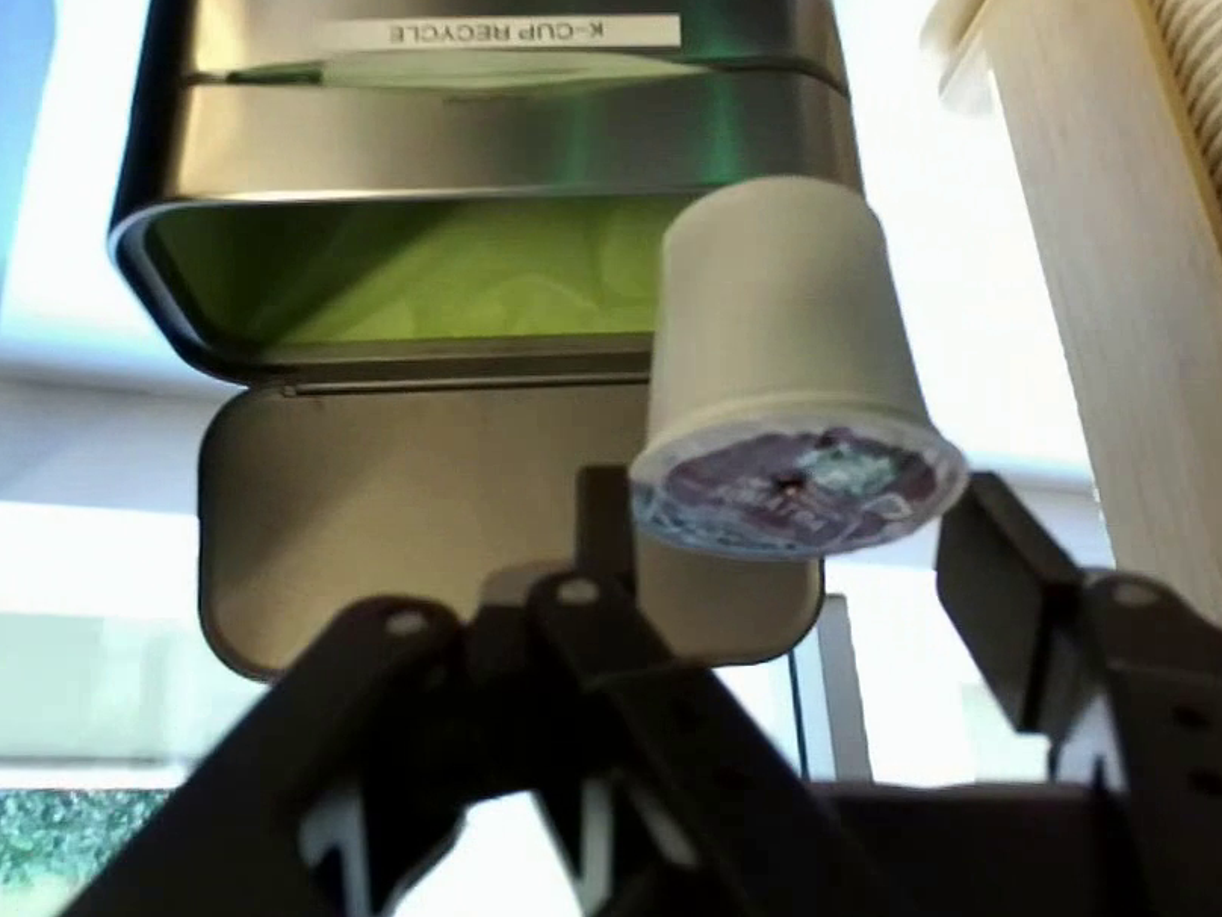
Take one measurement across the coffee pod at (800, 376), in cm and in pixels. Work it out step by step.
Physical span: about 6.3 cm
Endpoints: (800, 177), (800, 560)
Apparent span = 560 - 177 = 383 px
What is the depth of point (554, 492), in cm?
41.4
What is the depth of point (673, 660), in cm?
11.3
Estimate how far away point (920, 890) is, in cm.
8.4
